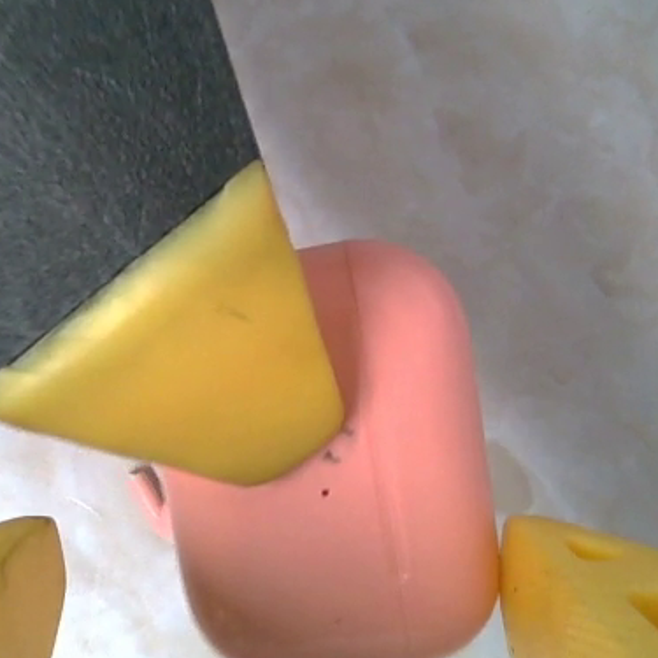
In the left-right direction, the pink charging case at pixel (355, 564) is displaced from the claw by 0.9cm right.
The pink charging case at pixel (355, 564) appears at a camera distance of 8.6cm.
